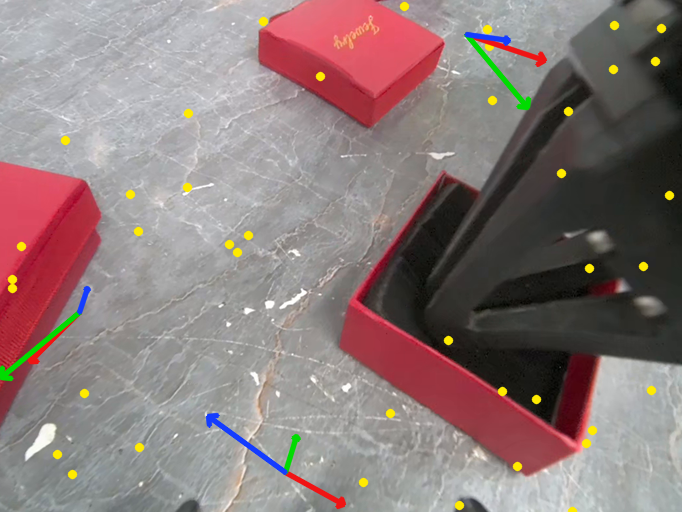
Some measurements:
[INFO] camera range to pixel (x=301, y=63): 10.4 inches
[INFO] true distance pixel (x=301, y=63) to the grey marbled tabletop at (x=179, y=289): 6.0 inches
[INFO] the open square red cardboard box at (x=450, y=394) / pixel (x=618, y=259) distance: 2.9 inches
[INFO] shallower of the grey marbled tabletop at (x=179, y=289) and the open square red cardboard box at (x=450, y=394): the open square red cardboard box
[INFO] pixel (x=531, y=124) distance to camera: 5.1 inches
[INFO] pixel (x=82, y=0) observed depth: 11.4 inches
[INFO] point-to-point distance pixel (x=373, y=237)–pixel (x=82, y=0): 9.9 inches
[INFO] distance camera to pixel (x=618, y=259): 3.9 inches
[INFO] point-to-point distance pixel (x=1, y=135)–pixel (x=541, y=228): 9.7 inches
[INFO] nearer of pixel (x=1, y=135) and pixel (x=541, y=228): pixel (x=541, y=228)
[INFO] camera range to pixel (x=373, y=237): 8.3 inches
